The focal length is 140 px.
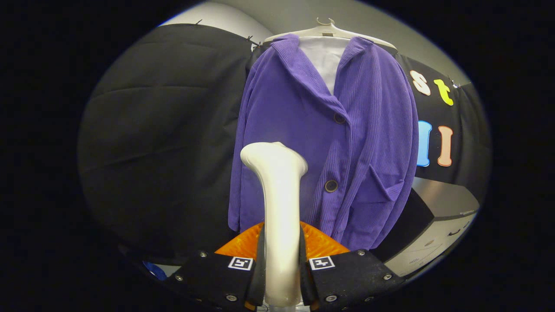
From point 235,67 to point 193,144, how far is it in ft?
2.169

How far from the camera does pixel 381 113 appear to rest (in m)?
0.182

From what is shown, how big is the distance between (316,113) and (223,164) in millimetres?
718

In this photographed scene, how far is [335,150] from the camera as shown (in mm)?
212

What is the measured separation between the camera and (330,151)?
216 millimetres

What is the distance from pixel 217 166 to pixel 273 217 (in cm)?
75.4

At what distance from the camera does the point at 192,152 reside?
0.650 metres

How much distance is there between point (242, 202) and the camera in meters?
0.319

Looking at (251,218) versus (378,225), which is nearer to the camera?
(378,225)

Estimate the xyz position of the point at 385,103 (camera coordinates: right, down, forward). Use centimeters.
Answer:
(17.6, -11.4, 17.6)

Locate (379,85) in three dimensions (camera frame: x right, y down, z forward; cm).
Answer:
(16.6, -14.9, 16.5)

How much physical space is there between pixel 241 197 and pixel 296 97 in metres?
0.273

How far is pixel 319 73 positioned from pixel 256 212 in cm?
36.4

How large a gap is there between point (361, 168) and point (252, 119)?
22.7 centimetres

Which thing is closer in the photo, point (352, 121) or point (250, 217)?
point (352, 121)

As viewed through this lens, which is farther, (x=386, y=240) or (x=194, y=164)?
(x=194, y=164)

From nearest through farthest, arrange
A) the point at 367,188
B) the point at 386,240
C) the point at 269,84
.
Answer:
the point at 367,188 → the point at 269,84 → the point at 386,240

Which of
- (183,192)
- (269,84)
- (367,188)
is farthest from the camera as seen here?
(183,192)

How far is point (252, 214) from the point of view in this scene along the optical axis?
30.6 cm

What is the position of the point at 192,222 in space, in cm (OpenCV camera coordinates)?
(-55.4, 42.8, 67.4)

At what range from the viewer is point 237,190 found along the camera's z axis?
326mm

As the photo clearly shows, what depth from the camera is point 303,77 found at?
7.89 inches

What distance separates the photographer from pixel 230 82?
0.735m
